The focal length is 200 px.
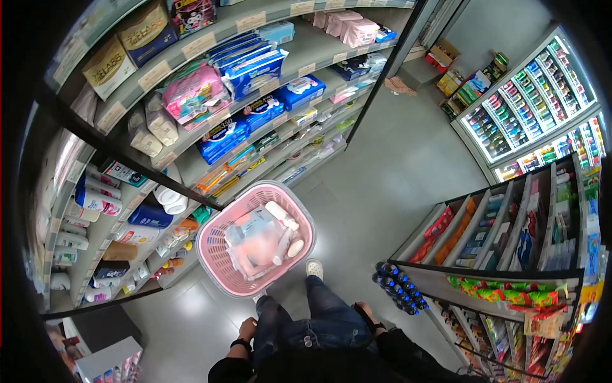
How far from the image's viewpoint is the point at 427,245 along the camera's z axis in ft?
4.072

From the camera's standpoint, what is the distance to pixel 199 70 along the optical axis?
0.287 m

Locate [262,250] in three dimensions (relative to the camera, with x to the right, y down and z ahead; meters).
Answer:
(-0.203, 0.188, 0.705)

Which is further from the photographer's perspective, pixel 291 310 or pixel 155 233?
pixel 291 310

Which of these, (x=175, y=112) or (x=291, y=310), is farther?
(x=291, y=310)

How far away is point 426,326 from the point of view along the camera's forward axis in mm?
1744

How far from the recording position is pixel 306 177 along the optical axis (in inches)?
53.81

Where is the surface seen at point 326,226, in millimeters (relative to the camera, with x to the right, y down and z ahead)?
(74, 207, 1538)

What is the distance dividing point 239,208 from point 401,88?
6.422 feet

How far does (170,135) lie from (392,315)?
1.890m

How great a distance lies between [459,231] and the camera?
0.991 m

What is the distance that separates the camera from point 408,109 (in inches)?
66.15

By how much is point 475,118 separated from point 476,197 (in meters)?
1.071

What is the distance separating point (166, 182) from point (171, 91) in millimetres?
224

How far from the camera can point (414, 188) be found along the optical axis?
154.5cm

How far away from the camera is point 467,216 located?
1.018 m

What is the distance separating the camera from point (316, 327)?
405 mm

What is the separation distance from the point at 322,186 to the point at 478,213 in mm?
1090

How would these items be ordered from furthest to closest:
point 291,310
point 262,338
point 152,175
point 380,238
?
1. point 380,238
2. point 291,310
3. point 262,338
4. point 152,175

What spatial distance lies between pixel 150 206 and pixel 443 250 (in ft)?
4.658

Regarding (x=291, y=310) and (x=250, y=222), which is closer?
(x=250, y=222)

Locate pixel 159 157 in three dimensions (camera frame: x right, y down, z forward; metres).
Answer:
(-0.365, -0.101, 0.337)

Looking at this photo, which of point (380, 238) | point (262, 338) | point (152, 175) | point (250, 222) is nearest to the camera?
point (152, 175)
